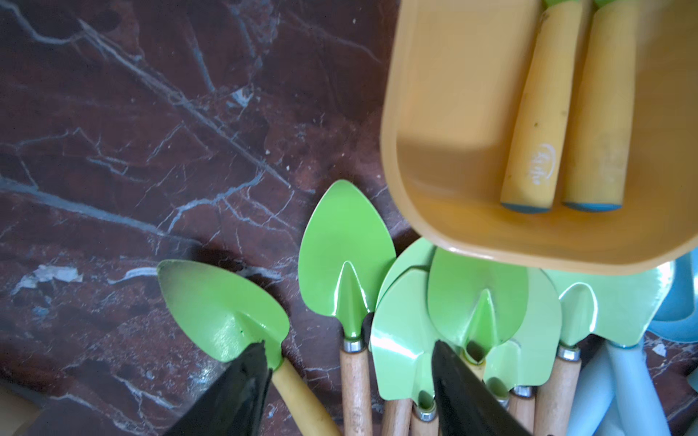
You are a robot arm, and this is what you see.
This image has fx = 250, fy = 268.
Should you shift left or right to be lined up with the yellow handle at pixel (313, 421)?
Answer:
Left
Should you shift left or right to be lined up with the green shovel blade at pixel (224, 311)?
Answer:
Left
What advance is still needed to bring the fingertips level with the green shovel blade at pixel (224, 311)?
Answer:
2.8 inches
Would moving the gripper 0.7 inches in its pointing direction leave it still before the yellow handle at pixel (313, 421)?
Answer:
Yes
